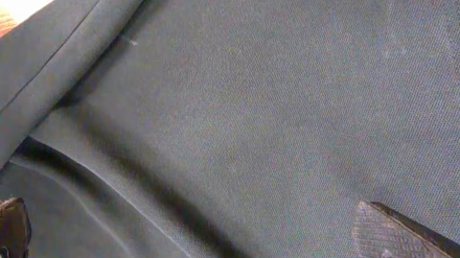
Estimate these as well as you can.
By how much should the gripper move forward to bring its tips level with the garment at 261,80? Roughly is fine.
4 inches.
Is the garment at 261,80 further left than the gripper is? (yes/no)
No
